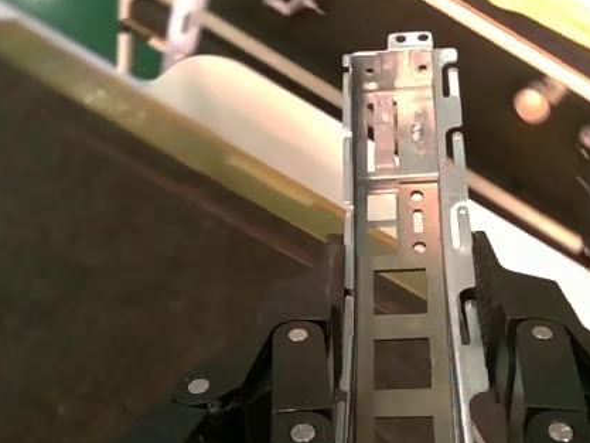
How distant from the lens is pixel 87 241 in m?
0.428

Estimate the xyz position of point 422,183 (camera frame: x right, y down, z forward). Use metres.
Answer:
(0.036, -0.011, 0.168)

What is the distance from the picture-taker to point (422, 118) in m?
0.179

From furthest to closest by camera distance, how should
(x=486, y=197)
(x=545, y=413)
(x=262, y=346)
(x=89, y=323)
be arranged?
(x=486, y=197) → (x=89, y=323) → (x=262, y=346) → (x=545, y=413)

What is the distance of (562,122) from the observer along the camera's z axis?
1.435 meters

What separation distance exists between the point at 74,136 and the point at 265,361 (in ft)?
1.338

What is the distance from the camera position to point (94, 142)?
0.487 metres

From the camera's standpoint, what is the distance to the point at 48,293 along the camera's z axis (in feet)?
1.298

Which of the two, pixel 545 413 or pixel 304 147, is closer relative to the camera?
pixel 545 413

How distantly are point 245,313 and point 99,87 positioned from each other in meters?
0.235

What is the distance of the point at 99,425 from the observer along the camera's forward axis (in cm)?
34.7

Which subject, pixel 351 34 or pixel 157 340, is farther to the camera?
pixel 351 34

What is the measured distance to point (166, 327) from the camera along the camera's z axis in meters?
0.396

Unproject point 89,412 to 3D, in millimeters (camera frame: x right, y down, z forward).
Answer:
(-112, 106, 350)

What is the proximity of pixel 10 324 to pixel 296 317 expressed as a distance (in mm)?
304

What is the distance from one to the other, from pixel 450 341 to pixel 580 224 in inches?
47.04

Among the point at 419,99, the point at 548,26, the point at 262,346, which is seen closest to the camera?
the point at 262,346

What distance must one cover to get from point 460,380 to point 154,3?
1075 millimetres

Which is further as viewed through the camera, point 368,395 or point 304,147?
point 304,147

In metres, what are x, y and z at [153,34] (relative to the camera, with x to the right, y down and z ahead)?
(-0.236, -0.318, 1.104)

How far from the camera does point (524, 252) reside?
0.592 meters

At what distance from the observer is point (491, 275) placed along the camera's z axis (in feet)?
0.447

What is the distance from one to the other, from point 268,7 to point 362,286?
3.997ft
